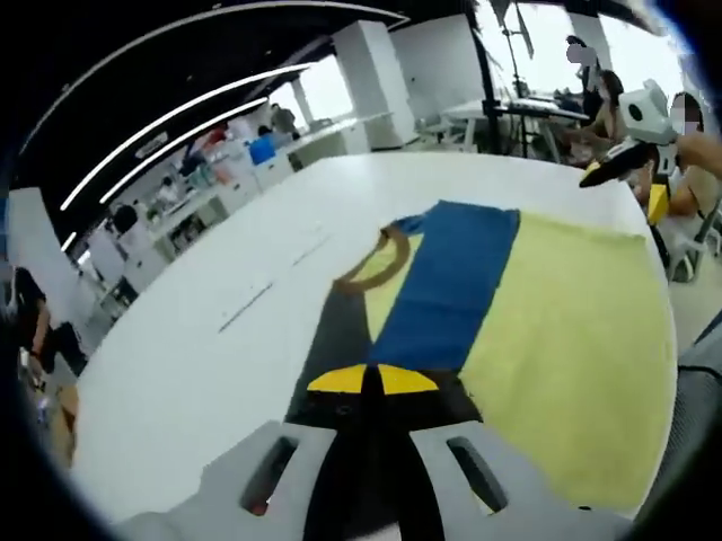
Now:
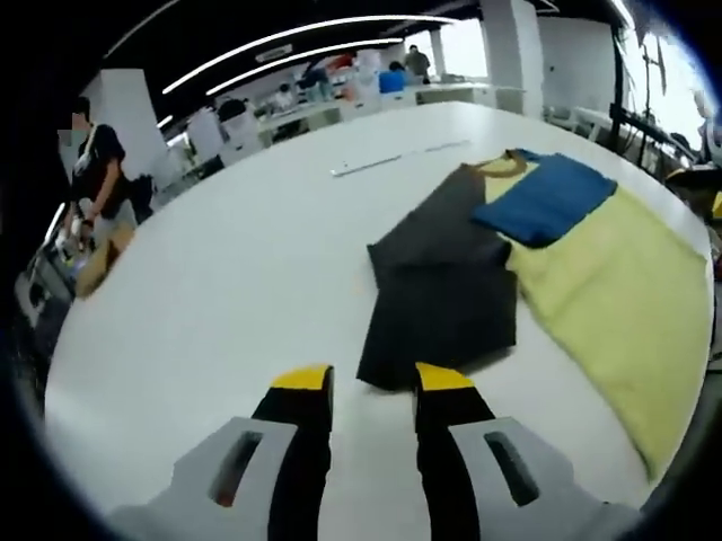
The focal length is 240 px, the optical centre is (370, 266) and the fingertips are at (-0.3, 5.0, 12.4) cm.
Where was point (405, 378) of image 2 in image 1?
out of view
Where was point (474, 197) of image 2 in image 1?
[359, 336]
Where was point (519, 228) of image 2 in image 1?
[423, 360]
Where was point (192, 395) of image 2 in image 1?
out of view
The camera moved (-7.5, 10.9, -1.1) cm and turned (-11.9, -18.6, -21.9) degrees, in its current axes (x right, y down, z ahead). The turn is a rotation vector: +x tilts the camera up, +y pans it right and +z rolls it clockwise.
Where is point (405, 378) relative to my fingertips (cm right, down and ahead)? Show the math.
Match in image 1: out of view, so can't triangulate
Depth ≈ 13.4 cm
Right of the camera ≈ 2.1 cm
Down from the camera ≈ 6.8 cm
Offset = (right, down, depth) - fingertips = (2.1, 6.8, 13.4) - (-0.3, 5.0, 12.4) = (2.4, 1.8, 1.0) cm
Is that point where the fingertips would close? maybe
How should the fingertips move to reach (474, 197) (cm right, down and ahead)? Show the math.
Match in image 1: (359, 336)
Lens distortion: too large to triangulate
Depth ≈ 25.8 cm
Right of the camera ≈ 12.3 cm
Down from the camera ≈ -8.2 cm
Offset = (right, down, depth) - fingertips = (12.3, -8.2, 25.8) - (-0.3, 5.0, 12.4) = (12.6, -13.2, 13.4) cm
Is that point where the fingertips would close? no
